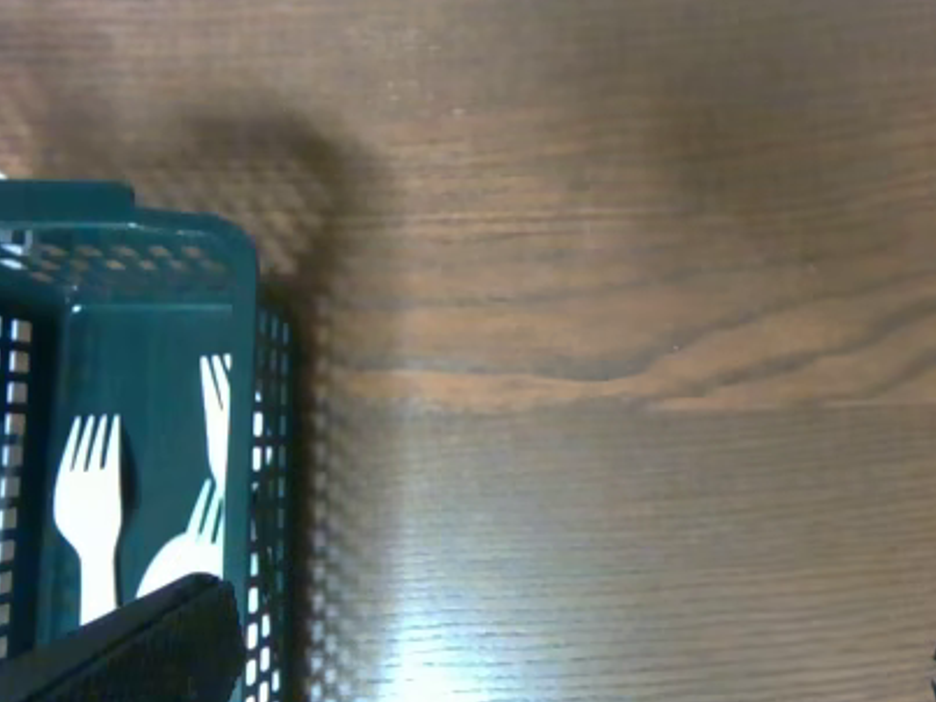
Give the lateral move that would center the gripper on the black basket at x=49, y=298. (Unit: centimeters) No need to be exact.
22 left
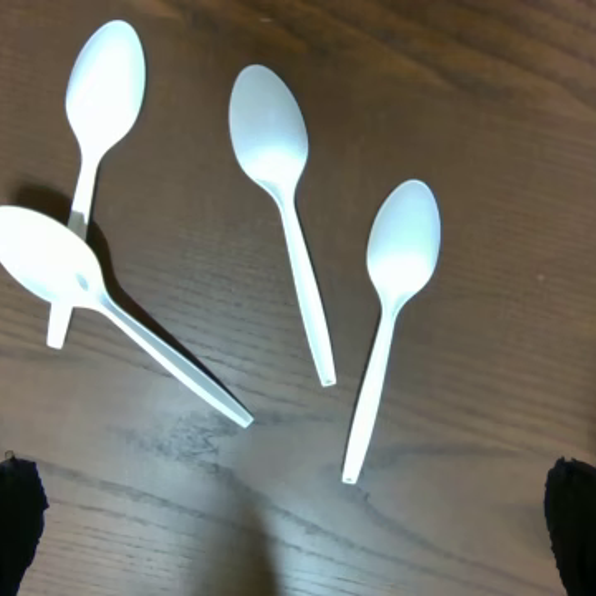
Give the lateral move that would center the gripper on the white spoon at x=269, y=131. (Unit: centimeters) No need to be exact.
1 left
